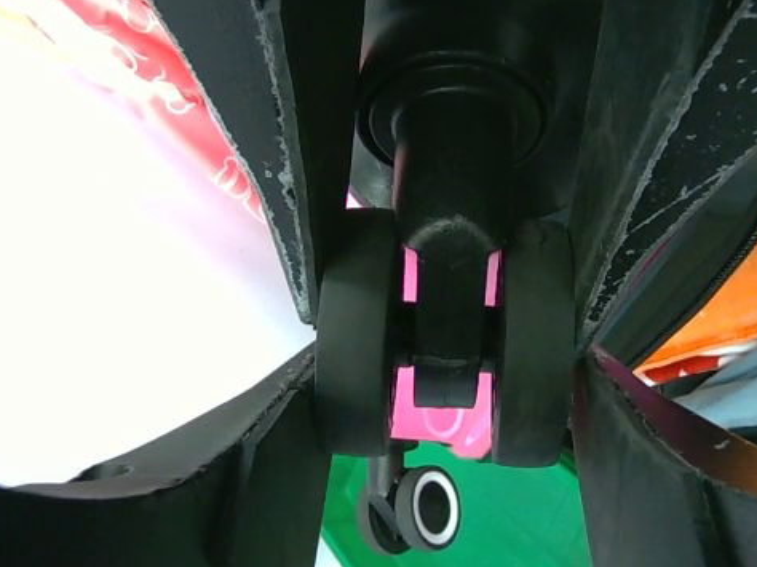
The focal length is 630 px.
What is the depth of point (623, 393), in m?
0.107
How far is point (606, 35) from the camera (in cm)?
11.0
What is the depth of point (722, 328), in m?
0.363
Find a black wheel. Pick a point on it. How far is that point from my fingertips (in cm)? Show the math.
Where the fingertips would meet: at (452, 356), depth ≈ 14.9 cm
Black wheel: at (428, 507), depth ≈ 41.5 cm
Forward = object depth − fingertip depth = 41.5 − 14.9 = 26.6 cm
Right of the fingertips ≈ -1.4 cm
Down from the fingertips ≈ 13.5 cm
Total distance = √(forward² + right² + down²) = √(26.6² + (-1.4)² + 13.5²) = 29.9 cm
